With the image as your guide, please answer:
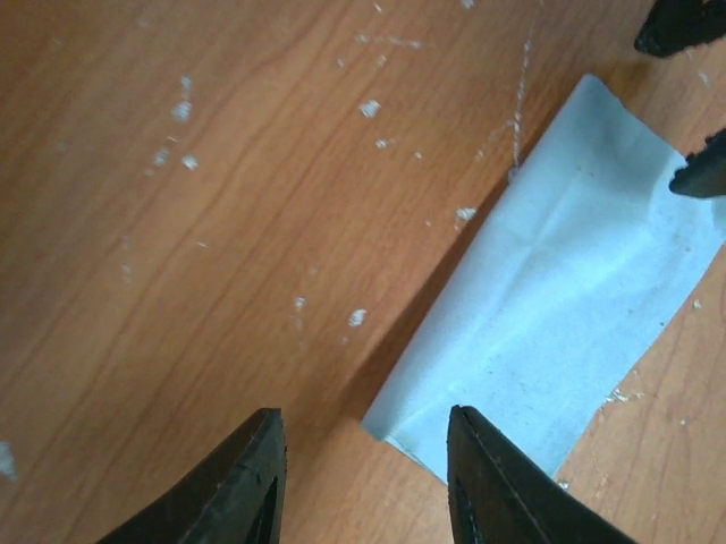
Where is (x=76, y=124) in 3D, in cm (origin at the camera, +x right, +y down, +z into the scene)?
(-8.8, -4.6, 13.6)

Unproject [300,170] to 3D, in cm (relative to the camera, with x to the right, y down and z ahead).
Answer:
(-1.9, -3.3, 14.0)

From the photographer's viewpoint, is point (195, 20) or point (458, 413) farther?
point (195, 20)

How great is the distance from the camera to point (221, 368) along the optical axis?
0.132 m

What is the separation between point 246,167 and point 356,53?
53mm

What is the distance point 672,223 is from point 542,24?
8.1 cm

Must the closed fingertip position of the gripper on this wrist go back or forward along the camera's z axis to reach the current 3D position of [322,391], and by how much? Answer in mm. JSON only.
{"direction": "forward", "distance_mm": 39}

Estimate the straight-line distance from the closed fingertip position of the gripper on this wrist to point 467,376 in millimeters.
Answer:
53

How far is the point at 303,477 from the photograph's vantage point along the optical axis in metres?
0.131

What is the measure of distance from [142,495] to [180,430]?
0.021m

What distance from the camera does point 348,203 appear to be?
14.1cm

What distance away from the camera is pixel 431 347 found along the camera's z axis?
0.138 metres

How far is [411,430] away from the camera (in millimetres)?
134

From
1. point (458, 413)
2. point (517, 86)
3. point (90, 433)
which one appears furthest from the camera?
point (517, 86)

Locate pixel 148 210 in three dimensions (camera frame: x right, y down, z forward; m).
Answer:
(-0.065, -0.019, 0.135)

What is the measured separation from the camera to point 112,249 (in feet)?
0.437

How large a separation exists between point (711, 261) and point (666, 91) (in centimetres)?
6.1

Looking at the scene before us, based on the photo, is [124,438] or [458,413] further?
[124,438]

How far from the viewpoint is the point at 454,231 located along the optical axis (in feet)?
0.467

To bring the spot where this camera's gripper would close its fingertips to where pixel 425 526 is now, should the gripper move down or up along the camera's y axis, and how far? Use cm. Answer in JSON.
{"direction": "down", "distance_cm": 4.1}

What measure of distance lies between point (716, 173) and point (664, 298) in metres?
0.045

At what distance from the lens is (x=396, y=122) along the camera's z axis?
0.145 metres

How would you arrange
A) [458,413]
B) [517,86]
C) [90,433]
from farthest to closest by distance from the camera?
[517,86] > [90,433] > [458,413]

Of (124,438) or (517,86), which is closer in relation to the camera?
(124,438)

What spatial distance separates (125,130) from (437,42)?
0.105 m

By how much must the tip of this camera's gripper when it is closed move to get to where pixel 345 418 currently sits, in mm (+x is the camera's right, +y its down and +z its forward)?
(-6, 9, 39)

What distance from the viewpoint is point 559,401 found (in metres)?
0.139
